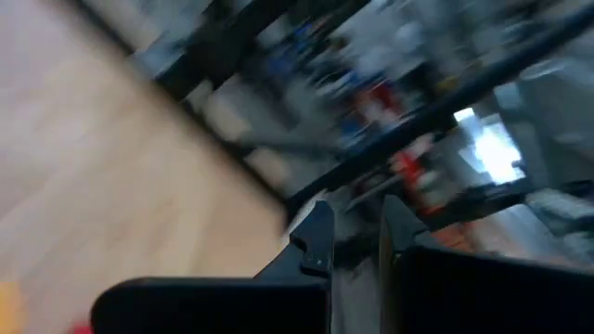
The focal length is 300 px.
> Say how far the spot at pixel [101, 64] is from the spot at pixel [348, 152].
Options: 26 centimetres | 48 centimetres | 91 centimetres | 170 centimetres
48 centimetres
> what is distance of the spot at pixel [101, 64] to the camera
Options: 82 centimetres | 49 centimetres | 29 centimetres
49 centimetres
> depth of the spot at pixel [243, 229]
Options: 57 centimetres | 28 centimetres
57 centimetres
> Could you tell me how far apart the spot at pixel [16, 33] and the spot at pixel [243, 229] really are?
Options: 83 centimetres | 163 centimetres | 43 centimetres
43 centimetres
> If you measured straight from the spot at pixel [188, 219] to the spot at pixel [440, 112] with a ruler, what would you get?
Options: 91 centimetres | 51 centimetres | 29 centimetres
51 centimetres
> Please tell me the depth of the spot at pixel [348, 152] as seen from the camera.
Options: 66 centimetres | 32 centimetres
66 centimetres
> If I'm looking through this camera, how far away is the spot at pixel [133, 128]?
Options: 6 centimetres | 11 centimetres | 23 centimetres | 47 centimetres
47 centimetres
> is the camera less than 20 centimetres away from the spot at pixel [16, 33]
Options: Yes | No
No
